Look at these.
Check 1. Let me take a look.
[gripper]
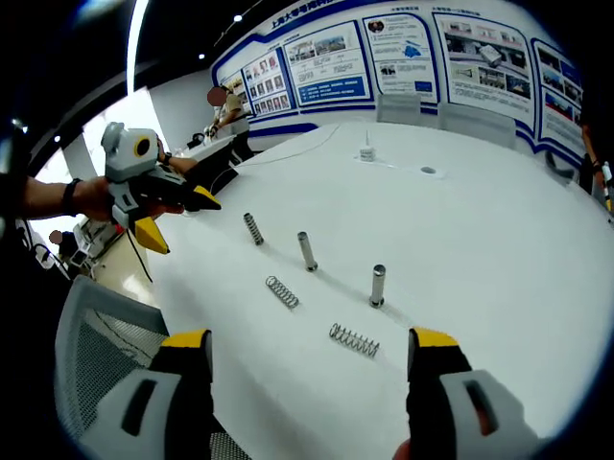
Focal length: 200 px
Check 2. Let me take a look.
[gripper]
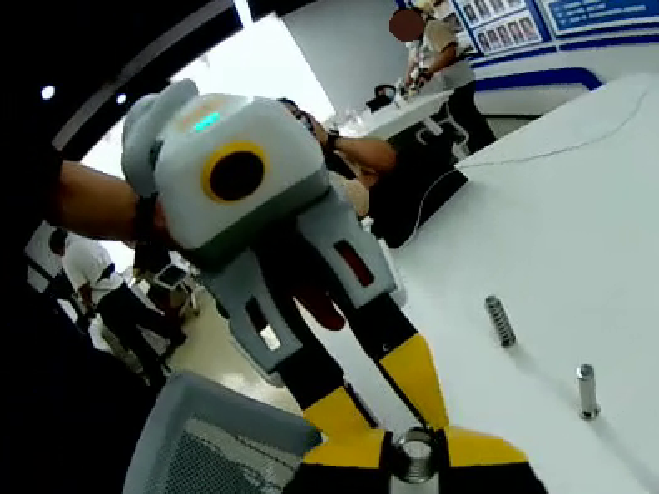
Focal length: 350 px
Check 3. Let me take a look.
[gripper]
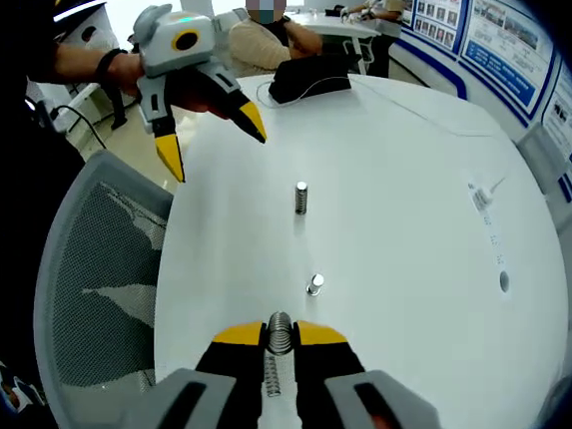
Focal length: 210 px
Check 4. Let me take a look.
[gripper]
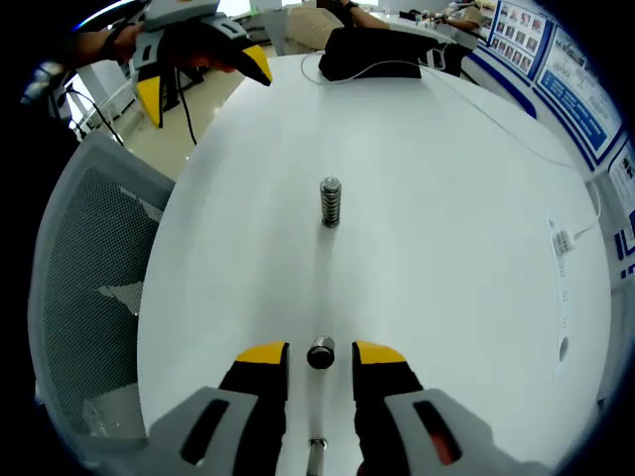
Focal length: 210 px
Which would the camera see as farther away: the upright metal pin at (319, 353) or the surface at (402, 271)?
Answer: the surface at (402, 271)
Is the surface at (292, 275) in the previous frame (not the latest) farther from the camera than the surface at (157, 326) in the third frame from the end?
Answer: nope
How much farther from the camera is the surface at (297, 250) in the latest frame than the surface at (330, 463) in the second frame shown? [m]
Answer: 0.108 meters
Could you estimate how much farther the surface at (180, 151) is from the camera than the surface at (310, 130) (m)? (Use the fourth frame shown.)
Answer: approximately 1.148 meters
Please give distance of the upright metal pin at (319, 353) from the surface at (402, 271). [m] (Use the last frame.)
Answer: approximately 0.111 meters
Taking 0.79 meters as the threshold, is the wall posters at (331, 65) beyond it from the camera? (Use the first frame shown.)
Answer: yep
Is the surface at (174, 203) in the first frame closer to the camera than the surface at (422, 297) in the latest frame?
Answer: nope
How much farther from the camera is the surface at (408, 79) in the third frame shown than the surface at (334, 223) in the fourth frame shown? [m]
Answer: 2.024 meters
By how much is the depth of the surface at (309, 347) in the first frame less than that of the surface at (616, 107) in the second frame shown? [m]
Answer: 0.380 meters
